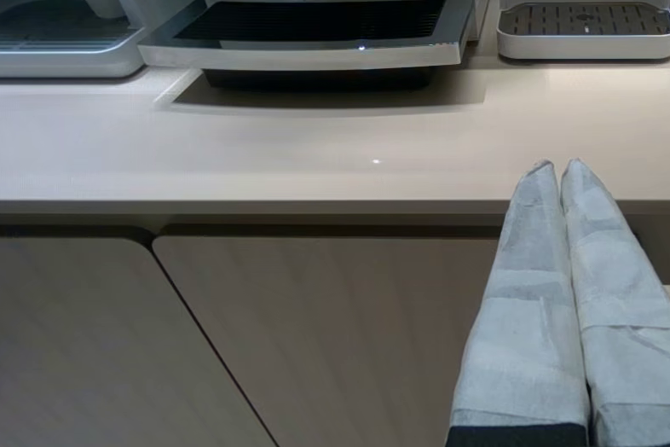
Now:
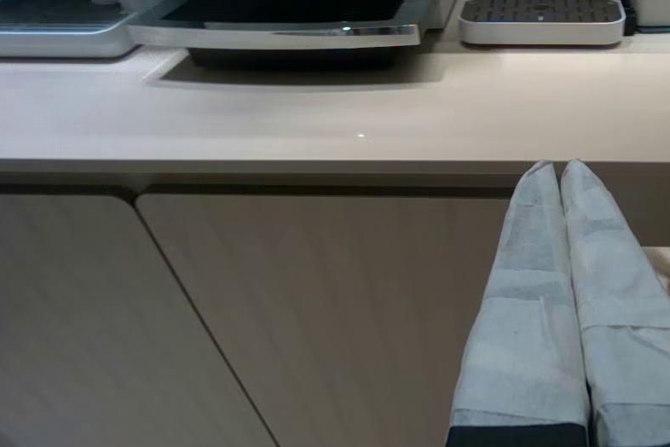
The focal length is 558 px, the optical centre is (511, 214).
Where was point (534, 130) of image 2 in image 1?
[593, 161]
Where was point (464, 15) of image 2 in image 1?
[503, 27]
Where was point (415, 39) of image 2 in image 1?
[456, 58]
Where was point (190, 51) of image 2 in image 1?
[205, 71]
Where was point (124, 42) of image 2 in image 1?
[133, 60]
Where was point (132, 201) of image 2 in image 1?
[147, 243]
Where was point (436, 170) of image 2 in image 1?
[487, 209]
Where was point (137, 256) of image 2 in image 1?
[152, 298]
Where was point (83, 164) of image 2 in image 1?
[92, 204]
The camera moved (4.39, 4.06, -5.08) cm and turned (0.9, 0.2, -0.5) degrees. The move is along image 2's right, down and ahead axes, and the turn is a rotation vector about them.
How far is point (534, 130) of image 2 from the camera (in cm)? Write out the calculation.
Same point in image 1: (593, 161)
Lens distortion: small
With the camera's turn undone = (593, 161) rotated by (-0.9, -0.2, 0.5) degrees = (591, 171)
Disparity in x = 591 - 534 = 57 px
Pixels from centre = 591 - 511 = 80 px
Depth = (focal length * move right - pixels from centre * move ahead) / disparity = (558 * 4.39 - 80 * (-5.08)) / 57 = (2449.62 - (-406.4)) / 57 = 2856.02 / 57 = 50.1 cm
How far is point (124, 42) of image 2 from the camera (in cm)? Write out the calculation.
Same point in image 1: (133, 60)
Lens distortion: small
With the camera's turn undone = (133, 60) rotated by (-0.9, -0.2, 0.5) degrees = (133, 66)
Disparity in y = 66 - 42 = 24 px
Pixels from centre = 66 - 214 = -148 px
Depth = (focal length * move down - pixels from centre * move ahead) / disparity = (558 * 4.06 - (-148) * (-5.08)) / 24 = (2265.48 - 751.84) / 24 = 1513.64 / 24 = 63.1 cm
